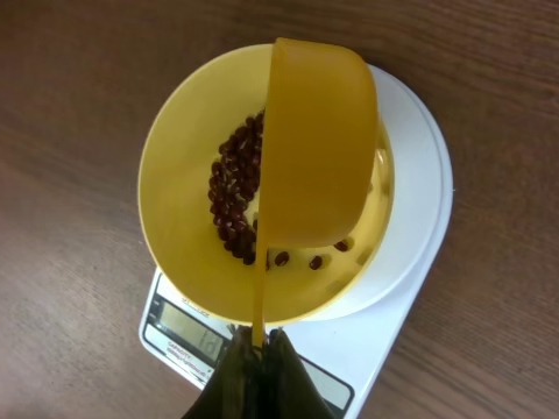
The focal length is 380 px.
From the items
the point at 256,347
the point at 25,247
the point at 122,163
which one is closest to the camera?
the point at 256,347

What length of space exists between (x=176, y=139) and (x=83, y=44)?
0.21 metres

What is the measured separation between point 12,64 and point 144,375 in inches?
12.61

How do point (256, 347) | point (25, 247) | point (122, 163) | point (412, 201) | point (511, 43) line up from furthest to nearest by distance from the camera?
point (25, 247) > point (122, 163) > point (511, 43) > point (412, 201) > point (256, 347)

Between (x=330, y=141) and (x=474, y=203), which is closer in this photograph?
(x=330, y=141)

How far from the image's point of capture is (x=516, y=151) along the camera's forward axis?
0.654 ft

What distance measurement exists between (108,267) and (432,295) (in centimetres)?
23.7

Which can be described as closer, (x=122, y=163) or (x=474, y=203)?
(x=474, y=203)

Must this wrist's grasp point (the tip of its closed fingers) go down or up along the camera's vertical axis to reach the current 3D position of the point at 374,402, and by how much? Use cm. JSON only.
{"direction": "down", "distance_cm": 7.6}

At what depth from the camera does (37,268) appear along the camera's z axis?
0.33m

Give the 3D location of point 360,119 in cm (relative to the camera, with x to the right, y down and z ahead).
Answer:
(2.0, -2.3, 9.5)

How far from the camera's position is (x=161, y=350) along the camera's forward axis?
0.839 ft

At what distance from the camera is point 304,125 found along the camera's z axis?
9.1 centimetres

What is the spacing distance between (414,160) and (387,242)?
0.04m

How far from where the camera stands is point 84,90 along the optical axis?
12.50 inches

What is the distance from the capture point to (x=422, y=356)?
0.21 metres

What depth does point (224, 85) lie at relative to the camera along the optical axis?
18.2 cm

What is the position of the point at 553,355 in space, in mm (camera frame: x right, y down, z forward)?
(135, 72, 189)

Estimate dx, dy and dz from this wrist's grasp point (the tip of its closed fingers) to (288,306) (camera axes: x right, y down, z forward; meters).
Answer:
(0.007, 0.008, 0.071)

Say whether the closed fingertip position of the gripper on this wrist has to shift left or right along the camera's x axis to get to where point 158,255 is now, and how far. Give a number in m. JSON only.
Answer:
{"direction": "left", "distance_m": 0.054}

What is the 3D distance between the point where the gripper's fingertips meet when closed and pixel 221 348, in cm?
15.3

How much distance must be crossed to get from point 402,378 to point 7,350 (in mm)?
347

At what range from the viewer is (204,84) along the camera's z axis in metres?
0.18

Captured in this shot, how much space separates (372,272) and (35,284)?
0.991 feet

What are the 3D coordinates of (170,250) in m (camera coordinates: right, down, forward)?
(-0.053, 0.020, 0.184)

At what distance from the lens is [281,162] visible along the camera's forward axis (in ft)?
0.29

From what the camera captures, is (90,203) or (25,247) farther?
(25,247)
